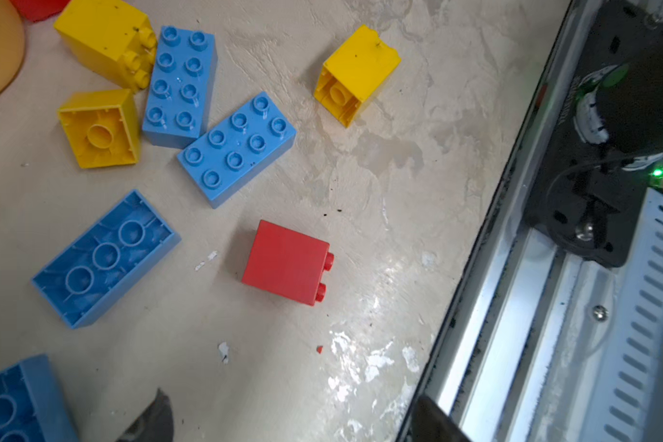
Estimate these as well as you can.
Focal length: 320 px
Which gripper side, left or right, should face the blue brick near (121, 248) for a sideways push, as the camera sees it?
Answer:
left
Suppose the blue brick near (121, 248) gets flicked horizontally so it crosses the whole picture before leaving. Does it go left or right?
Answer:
right
